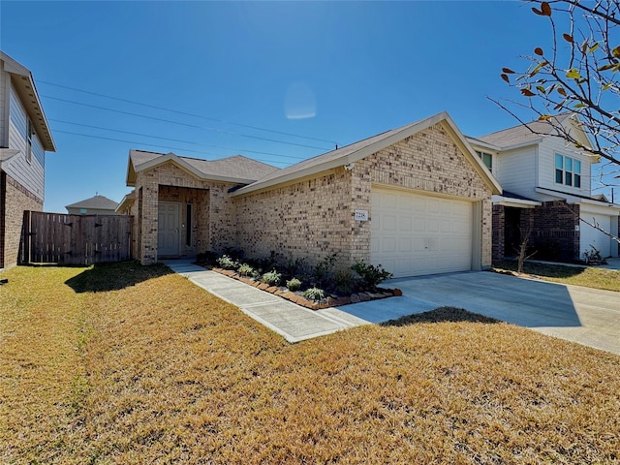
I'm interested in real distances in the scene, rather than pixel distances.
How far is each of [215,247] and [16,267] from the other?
6270 mm

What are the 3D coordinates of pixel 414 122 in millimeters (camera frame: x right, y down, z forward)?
(2939, -3103, 8555)

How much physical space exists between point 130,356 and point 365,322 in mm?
3254

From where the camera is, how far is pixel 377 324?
15.0ft

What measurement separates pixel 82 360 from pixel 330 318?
3399 millimetres

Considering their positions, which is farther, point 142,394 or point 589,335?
point 589,335

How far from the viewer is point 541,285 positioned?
8.21 m

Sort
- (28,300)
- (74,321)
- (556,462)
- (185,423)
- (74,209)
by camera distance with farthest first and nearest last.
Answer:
(74,209) → (28,300) → (74,321) → (185,423) → (556,462)

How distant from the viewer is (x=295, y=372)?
10.6 ft

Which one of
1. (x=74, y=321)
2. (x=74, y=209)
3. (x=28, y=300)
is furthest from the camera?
(x=74, y=209)

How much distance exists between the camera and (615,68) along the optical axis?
4.49 ft

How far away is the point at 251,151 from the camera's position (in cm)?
2552

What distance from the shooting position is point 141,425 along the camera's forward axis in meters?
2.56

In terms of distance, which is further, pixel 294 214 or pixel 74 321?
pixel 294 214

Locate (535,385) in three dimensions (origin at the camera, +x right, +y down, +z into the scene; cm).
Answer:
(214, 145, 288)

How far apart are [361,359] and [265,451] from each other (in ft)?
4.98

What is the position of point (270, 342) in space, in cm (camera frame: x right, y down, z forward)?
(-51, 143, 394)

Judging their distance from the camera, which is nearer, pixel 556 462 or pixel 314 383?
pixel 556 462

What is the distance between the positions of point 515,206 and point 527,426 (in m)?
15.6

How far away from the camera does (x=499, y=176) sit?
1702 cm

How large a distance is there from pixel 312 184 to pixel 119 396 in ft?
21.5

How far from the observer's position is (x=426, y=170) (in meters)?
8.85

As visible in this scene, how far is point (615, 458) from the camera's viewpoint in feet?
6.75
